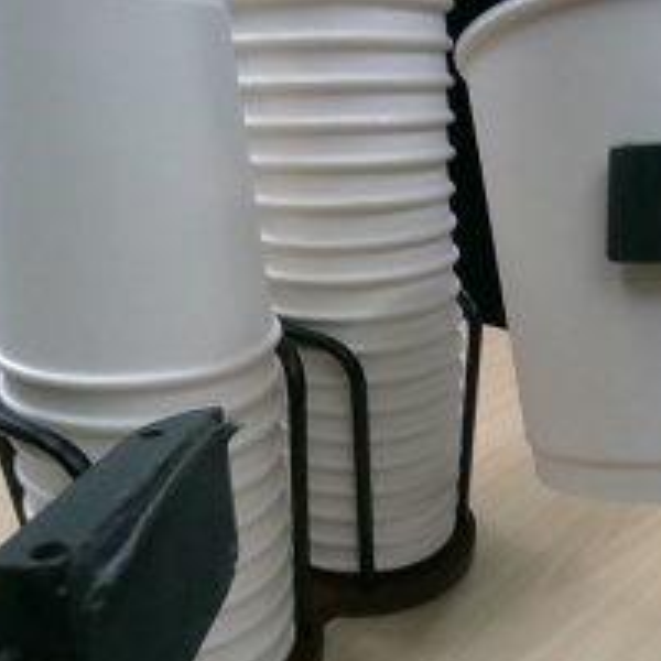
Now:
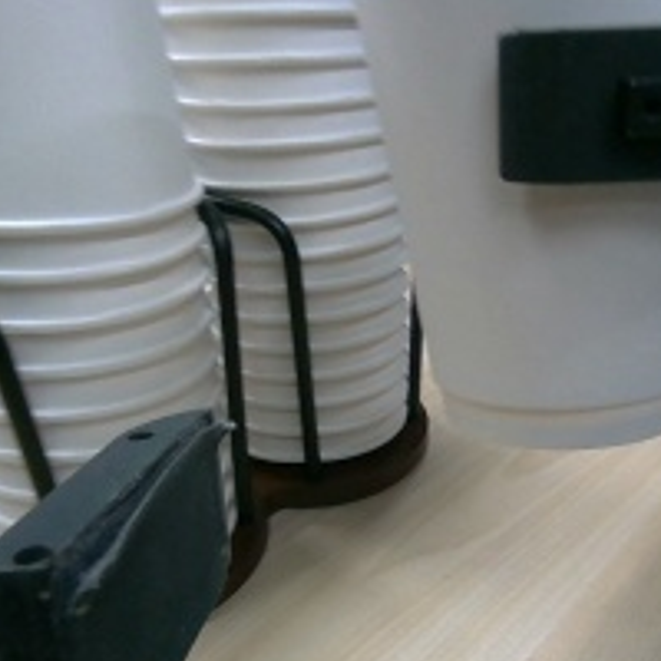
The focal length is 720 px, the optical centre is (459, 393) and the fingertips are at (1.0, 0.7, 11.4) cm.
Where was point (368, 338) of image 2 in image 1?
[421, 456]
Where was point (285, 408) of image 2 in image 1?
[345, 520]
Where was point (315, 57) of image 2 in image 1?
[388, 201]
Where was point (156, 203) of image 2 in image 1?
[241, 351]
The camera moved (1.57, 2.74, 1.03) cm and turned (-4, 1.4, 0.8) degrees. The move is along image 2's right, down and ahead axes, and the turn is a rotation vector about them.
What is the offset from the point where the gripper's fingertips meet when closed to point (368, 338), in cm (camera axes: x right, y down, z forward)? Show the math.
Same point in image 1: (421, 456)
Lens distortion: small
Corrected for the turn = (421, 456) rotated by (4, -1.4, -0.8) degrees = (404, 406)
Shift in y = 406 - 338 = 68 px
Pixels from centre = 406 - 393 = 13 px
Depth = (focal length * move down - pixels from centre * move ahead) / shift = (720 * 2.74 - 13 * 1.03) / 68 = (1972.8 - 13.39) / 68 = 1959.41 / 68 = 28.8 cm
Right of the camera = (x - centre x) * depth / focal length = (368 - 459) * 28.8 / 720 = -3.6 cm
Down from the camera = (y - centre y) * depth / focal length = (338 - 393) * 28.8 / 720 = -2.2 cm
Offset = (right, down, depth) - fingertips = (-3.6, -2.2, 28.8) - (1.0, 0.7, 11.4) = (-4.6, -2.9, 17.4) cm
Between the fingers? no
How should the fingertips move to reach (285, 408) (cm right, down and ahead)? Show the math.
Same point in image 1: (345, 520)
Lens distortion: small
Corrected for the turn = (345, 520) rotated by (4, -1.4, -0.8) degrees = (330, 471)
Shift in y = 471 - 408 = 63 px
Pixels from centre = 471 - 393 = 78 px
Depth = (focal length * move down - pixels from centre * move ahead) / shift = (720 * 2.74 - 78 * 1.03) / 63 = (1972.8 - 80.34) / 63 = 1892.46 / 63 = 30.0 cm
Right of the camera = (x - centre x) * depth / focal length = (285 - 459) * 30.0 / 720 = -7.2 cm
Down from the camera = (y - centre y) * depth / focal length = (408 - 393) * 30.0 / 720 = 0.6 cm
Offset = (right, down, depth) - fingertips = (-7.2, 0.6, 30.0) - (1.0, 0.7, 11.4) = (-8.2, -0.1, 18.6) cm
Between the fingers? no
